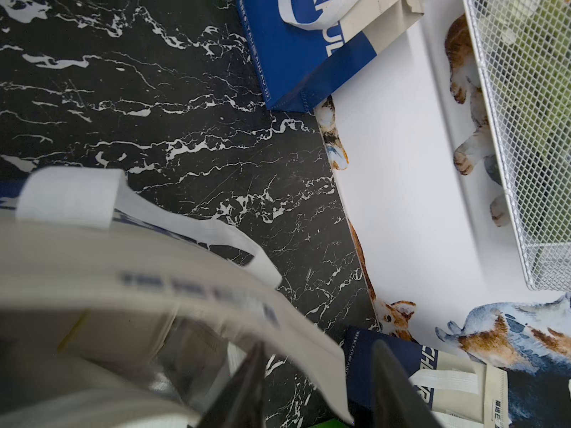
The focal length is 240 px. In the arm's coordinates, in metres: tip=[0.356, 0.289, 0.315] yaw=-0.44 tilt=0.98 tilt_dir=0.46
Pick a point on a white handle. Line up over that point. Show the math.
White handle: pixel (322, 23)
Going straight down, the gripper lands at: (322, 353)
Error right in the picture ≈ 0.104 m
Error up in the picture ≈ 0.347 m
Picture right, in the arm's axes = (cos(yaw), sin(yaw)) = (cos(-0.44), sin(-0.44)) = (0.905, -0.426)
Picture up, in the arm's axes = (-sin(yaw), cos(yaw)) = (0.426, 0.905)
Move = error right · picture right + error up · picture up = 0.104 · (0.905, -0.426) + 0.347 · (0.426, 0.905) = (0.242, 0.270) m
Goal = tip + move = (0.356, 0.289) + (0.242, 0.270) = (0.598, 0.559) m
Length of the move = √(0.242² + 0.270²) = 0.363 m
Lined up before the move (within 0.02 m)? 0.363 ≥ 0.02, so no
